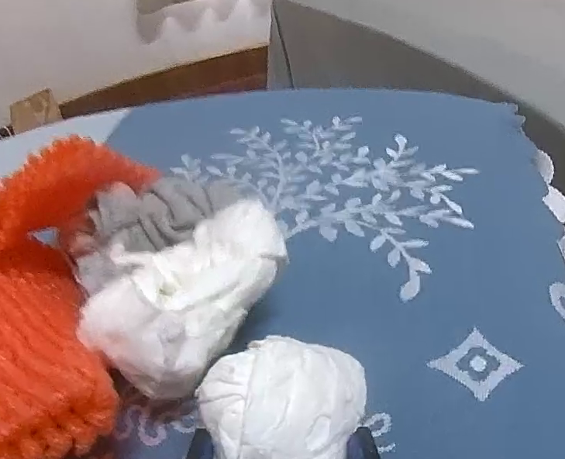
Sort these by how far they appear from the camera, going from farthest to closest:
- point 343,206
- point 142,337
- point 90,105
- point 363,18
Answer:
1. point 90,105
2. point 363,18
3. point 343,206
4. point 142,337

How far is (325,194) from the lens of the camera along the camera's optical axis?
259 mm

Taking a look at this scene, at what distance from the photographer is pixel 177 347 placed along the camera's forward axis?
0.414 ft

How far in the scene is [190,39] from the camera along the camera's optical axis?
201.6 cm

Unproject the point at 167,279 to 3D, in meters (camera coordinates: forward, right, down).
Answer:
(0.136, -0.034, 0.014)

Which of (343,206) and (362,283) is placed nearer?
(362,283)

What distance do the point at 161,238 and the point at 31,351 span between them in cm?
6.7

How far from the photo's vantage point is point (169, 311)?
0.129m

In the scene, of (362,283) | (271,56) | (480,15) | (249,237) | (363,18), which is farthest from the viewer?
(271,56)

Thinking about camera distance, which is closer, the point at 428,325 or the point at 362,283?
the point at 428,325

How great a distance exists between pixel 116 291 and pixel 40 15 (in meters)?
2.141

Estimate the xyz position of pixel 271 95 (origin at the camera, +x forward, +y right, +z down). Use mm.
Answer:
(397, -9, -115)

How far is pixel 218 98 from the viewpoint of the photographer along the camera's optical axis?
0.408 meters

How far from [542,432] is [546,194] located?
165 mm

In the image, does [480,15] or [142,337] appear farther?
[480,15]

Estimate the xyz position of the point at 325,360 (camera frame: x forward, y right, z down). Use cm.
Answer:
(11.6, 1.1, 3.3)

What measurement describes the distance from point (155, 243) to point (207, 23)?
207.3 cm

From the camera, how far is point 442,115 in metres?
0.330

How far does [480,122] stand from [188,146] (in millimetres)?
210

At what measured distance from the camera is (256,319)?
0.190 metres

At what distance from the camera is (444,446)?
0.131m

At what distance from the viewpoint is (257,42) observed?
2098 millimetres

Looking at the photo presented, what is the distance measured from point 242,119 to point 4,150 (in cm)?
27.6
